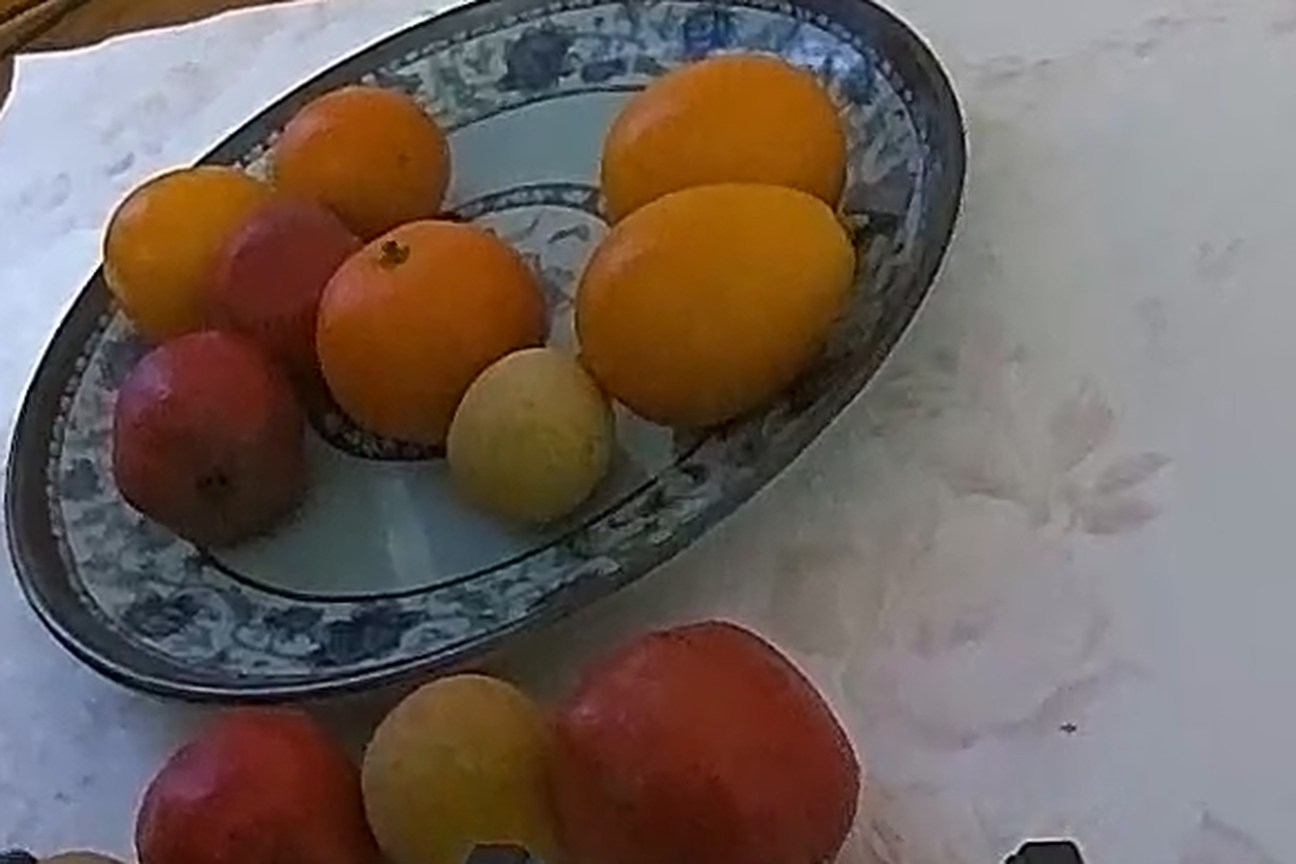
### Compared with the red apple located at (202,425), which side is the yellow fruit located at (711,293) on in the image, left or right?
right

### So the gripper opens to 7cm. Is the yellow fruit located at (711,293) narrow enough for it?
Yes

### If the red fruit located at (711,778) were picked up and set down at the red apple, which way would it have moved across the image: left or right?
left

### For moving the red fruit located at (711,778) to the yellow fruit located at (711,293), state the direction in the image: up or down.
up

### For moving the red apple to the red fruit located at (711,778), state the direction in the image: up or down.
down

